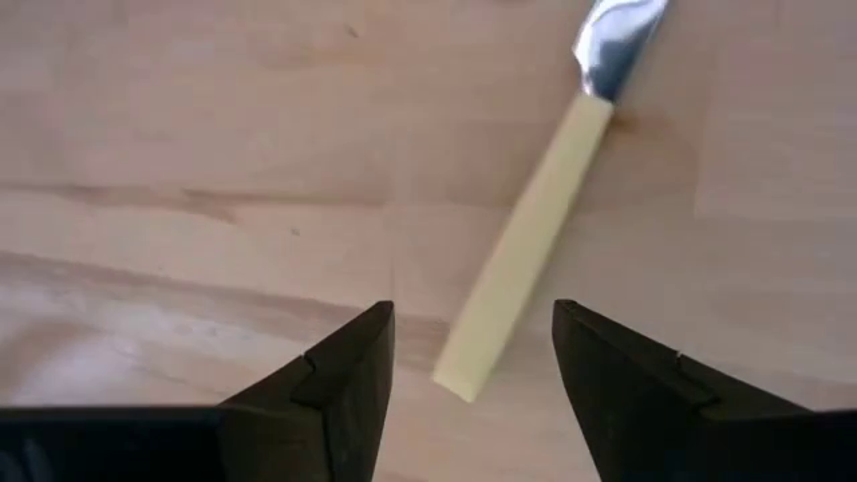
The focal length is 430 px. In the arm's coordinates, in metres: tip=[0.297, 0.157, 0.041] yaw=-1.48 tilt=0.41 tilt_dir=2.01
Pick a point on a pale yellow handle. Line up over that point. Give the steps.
Pale yellow handle: at (525, 275)
Going straight down, the gripper lands at: (502, 262)
Error right in the picture ≈ 0.008 m
Error up in the picture ≈ -0.002 m
Picture right, in the arm's axes = (cos(yaw), sin(yaw)) = (cos(-1.48), sin(-1.48)) = (0.091, -0.996)
Picture up, in the arm's axes = (-sin(yaw), cos(yaw)) = (0.996, 0.091)
Move = error right × picture right + error up × picture up = 0.008 × (0.091, -0.996) + (-0.002) × (0.996, 0.091) = (-0.001, -0.008) m
Target = tip + move = (0.297, 0.157) + (-0.001, -0.008) = (0.296, 0.149) m
Length of the move = √((-0.001)² + (-0.008)²) = 0.008 m
Lined up to begin with (within 0.02 m)? 0.008 < 0.02, so yes
